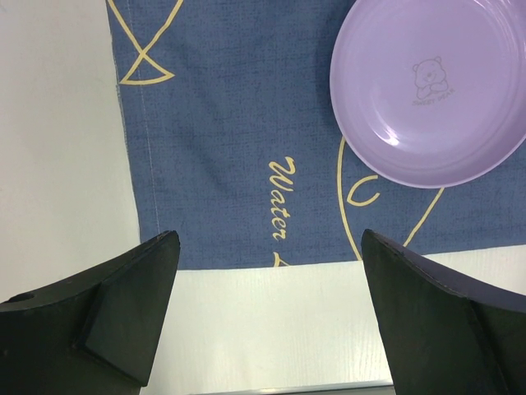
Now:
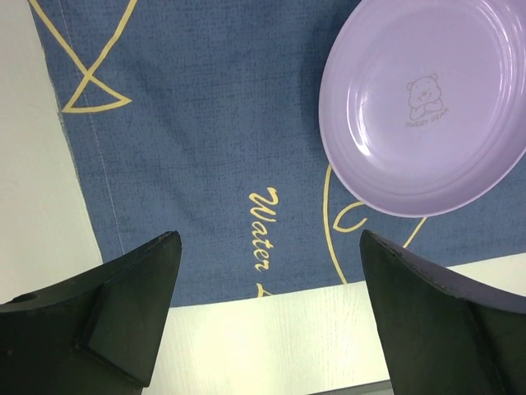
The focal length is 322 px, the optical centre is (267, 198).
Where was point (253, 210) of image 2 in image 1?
[272, 178]
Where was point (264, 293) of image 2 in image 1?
[280, 262]
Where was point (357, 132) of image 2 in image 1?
[367, 109]
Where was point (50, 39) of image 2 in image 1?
[117, 26]
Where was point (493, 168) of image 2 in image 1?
[502, 144]
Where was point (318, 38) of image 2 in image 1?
[331, 25]
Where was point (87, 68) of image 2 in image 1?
[142, 48]
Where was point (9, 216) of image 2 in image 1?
[68, 171]
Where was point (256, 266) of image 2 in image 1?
[274, 234]
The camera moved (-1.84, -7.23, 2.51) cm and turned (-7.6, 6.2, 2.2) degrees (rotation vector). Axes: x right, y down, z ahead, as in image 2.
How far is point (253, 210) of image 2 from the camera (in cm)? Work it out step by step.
In image 1: (272, 178)
Lens distortion: small
With the camera's turn undone = (272, 178) rotated by (7.6, -6.2, -2.2) degrees = (235, 135)
Parallax in y = 135 - 210 = -75 px
Pixels from centre = 135 - 198 = -63 px
Depth = (focal length · move down - pixels from centre · move ahead) / parallax = (322 · (-7.23) - (-63) · 2.51) / (-75) = (-2328.06 - (-158.13)) / (-75) = -2169.93 / (-75) = 28.9 cm
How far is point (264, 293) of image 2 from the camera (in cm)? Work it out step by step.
In image 1: (280, 262)
Lens distortion: small
With the camera's turn undone = (280, 262) rotated by (7.6, -6.2, -2.2) degrees = (247, 219)
Parallax in y = 219 - 293 = -74 px
Pixels from centre = 219 - 198 = 21 px
Depth = (focal length · move down - pixels from centre · move ahead) / parallax = (322 · (-7.23) - 21 · 2.51) / (-74) = (-2328.06 - 52.71) / (-74) = -2380.77 / (-74) = 32.2 cm
